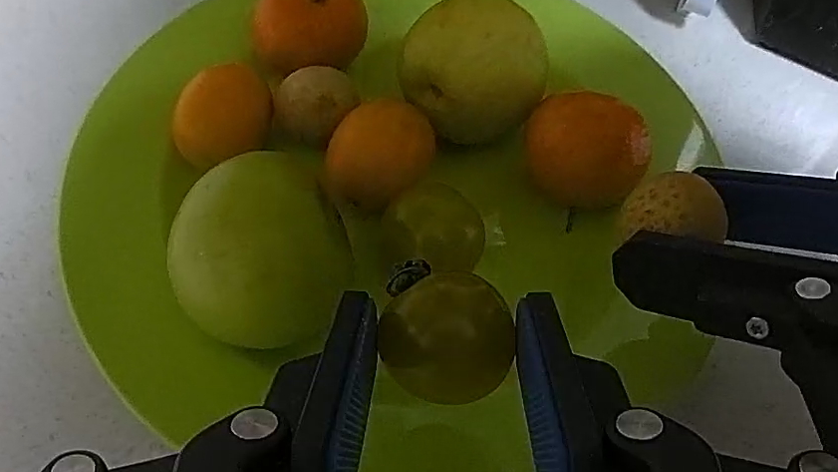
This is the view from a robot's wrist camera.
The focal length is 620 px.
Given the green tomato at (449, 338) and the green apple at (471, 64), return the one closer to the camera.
The green tomato
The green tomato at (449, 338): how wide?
3 cm
